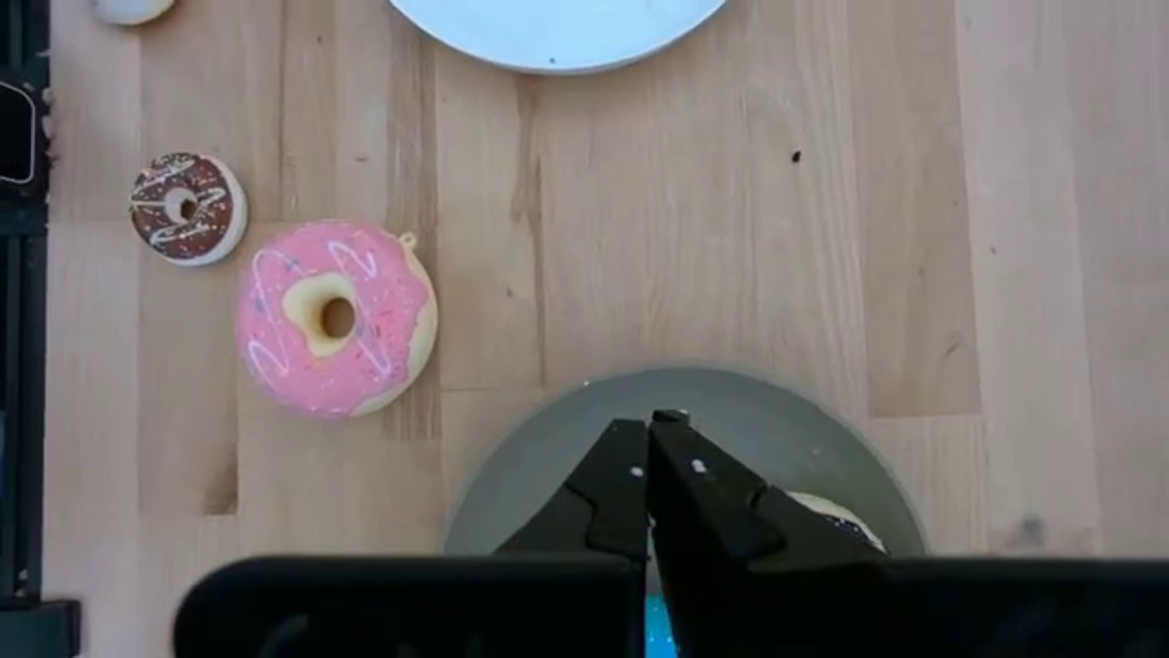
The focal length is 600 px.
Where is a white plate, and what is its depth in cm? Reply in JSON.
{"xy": [534, 35], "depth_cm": 26.0}
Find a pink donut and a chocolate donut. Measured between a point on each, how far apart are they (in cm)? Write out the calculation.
Pink donut: pixel (335, 264), depth: about 23.6 cm
Chocolate donut: pixel (189, 201), depth: about 25.7 cm
Difference across the image: about 7.9 cm
Depth difference = 25.7 - 23.6 = 2.1 cm
Distance = sqrt(difference across the image^2 + depth difference^2) = sqrt(7.9^2 + 2.1^2) = 8.2 cm
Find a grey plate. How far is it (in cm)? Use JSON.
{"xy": [764, 423], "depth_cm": 25.1}
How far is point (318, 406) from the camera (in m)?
0.237
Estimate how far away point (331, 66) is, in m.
0.270
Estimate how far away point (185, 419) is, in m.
0.265
